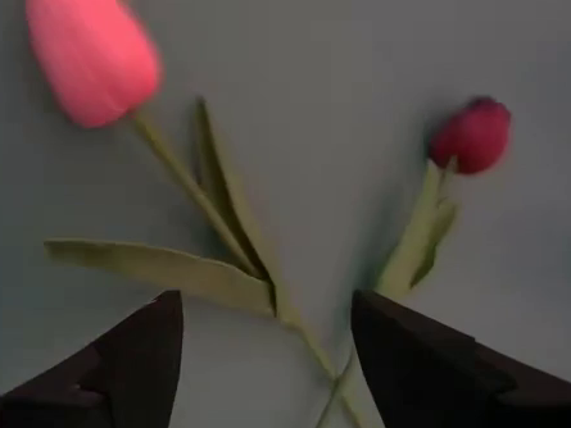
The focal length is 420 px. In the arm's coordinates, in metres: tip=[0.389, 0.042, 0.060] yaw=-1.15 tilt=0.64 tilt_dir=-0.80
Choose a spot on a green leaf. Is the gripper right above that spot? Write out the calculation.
Green leaf: at (209, 279)
Where the gripper would land: (205, 281)
Offset right in the picture: about 0.002 m
Offset up in the picture: about 0.000 m
Picture right, in the arm's axes = (cos(yaw), sin(yaw)) = (cos(-1.15), sin(-1.15)) = (0.408, -0.913)
Picture up, in the arm's axes = (-sin(yaw), cos(yaw)) = (0.913, 0.408)
Move = offset right * picture right + offset up * picture up = 0.002 * (0.408, -0.913) + 0.000 * (0.913, 0.408) = (0.001, -0.002) m
Target = tip + move = (0.389, 0.042) + (0.001, -0.002) = (0.390, 0.040) m
Distance to move = sqrt(0.001^2 + (-0.002)^2) = 0.002 m
Lined up (within 0.02 m)? 0.002 < 0.02, so yes
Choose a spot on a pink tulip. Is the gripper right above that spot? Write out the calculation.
Pink tulip: at (95, 53)
Where the gripper would land: (205, 281)
Offset right in the picture: about -0.033 m
Offset up in the picture: about 0.066 m
Picture right, in the arm's axes = (cos(yaw), sin(yaw)) = (cos(-1.15), sin(-1.15)) = (0.408, -0.913)
Picture up, in the arm's axes = (-sin(yaw), cos(yaw)) = (0.913, 0.408)
Move = offset right * picture right + offset up * picture up = -0.033 * (0.408, -0.913) + 0.066 * (0.913, 0.408) = (0.047, 0.057) m
Target = tip + move = (0.389, 0.042) + (0.047, 0.057) = (0.436, 0.099) m
Distance to move = sqrt(0.047^2 + 0.057^2) = 0.074 m
Lined up (within 0.02 m)? 0.074 >= 0.02, so no
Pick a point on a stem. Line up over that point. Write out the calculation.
Stem: at (144, 126)
Where the gripper would land: (205, 281)
Offset right in the picture: about -0.012 m
Offset up in the picture: about 0.050 m
Picture right, in the arm's axes = (cos(yaw), sin(yaw)) = (cos(-1.15), sin(-1.15)) = (0.408, -0.913)
Picture up, in the arm's axes = (-sin(yaw), cos(yaw)) = (0.913, 0.408)
Move = offset right * picture right + offset up * picture up = -0.012 * (0.408, -0.913) + 0.050 * (0.913, 0.408) = (0.041, 0.031) m
Target = tip + move = (0.389, 0.042) + (0.041, 0.031) = (0.430, 0.073) m
Distance to move = sqrt(0.041^2 + 0.031^2) = 0.051 m
Lined up to begin with (within 0.02 m)? 0.051 >= 0.02, so no
